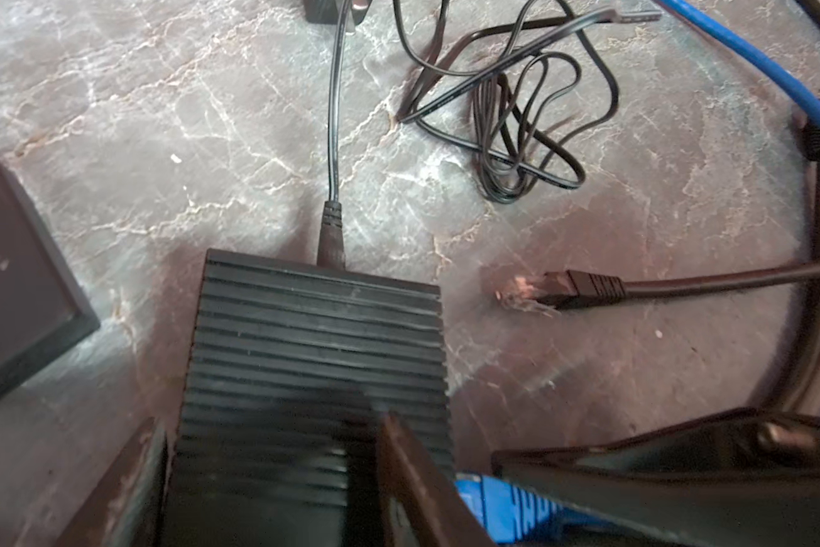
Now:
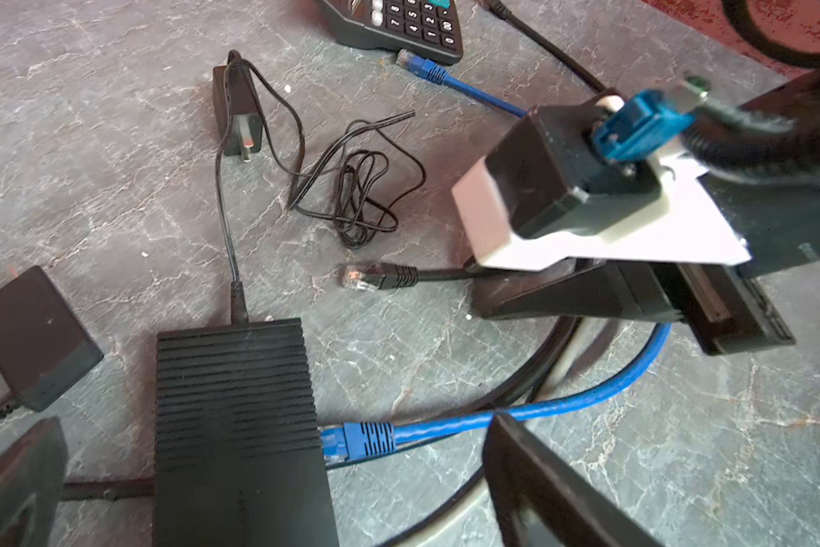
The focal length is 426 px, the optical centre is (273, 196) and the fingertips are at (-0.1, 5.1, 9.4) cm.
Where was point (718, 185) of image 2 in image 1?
out of view
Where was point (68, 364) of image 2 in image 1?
[33, 348]
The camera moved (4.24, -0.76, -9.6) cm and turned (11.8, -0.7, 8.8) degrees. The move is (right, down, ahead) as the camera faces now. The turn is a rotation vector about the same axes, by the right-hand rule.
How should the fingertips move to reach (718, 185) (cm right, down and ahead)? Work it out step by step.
Same point in image 1: out of view, so can't triangulate
Depth by eye ≈ 15.1 cm
Right of the camera = (x − centre x) × depth ÷ focal length = (718 − 273) × 15.1 ÷ 426 = 15.8 cm
Down from the camera = (y − centre y) × depth ÷ focal length = (185 − 196) × 15.1 ÷ 426 = -0.4 cm
From the fingertips = (right, down, depth) − fingertips = (15.8, -0.4, 15.1) − (-0.1, 5.1, 9.4) = (15.9, -5.5, 5.7) cm
If I closed now, would that point be between the fingertips? no
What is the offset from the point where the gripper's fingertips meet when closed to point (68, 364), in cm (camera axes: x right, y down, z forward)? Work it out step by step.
Same point in image 1: (33, 348)
Lens distortion: small
Corrected for the turn = (33, 348) rotated by (-11.8, 0.7, -8.8) degrees = (49, 495)
Disparity in y = 495 − 364 = 131 px
Pixels from centre = 495 − 196 = 299 px
Depth = (focal length × move down − pixels from centre × move ahead) ÷ disparity = (426 × (-0.76) − 299 × (-9.6)) ÷ 131 = (-323.76 − (-2870.4)) ÷ 131 = 2546.64 ÷ 131 = 19.4 cm
Right of the camera ≈ -9.4 cm
Down from the camera ≈ 7.2 cm
From the fingertips = (right, down, depth) − fingertips = (-9.4, 7.2, 19.4) − (-0.1, 5.1, 9.4) = (-9.3, 2.1, 10.0) cm
If I closed now, would that point be between the fingertips? no
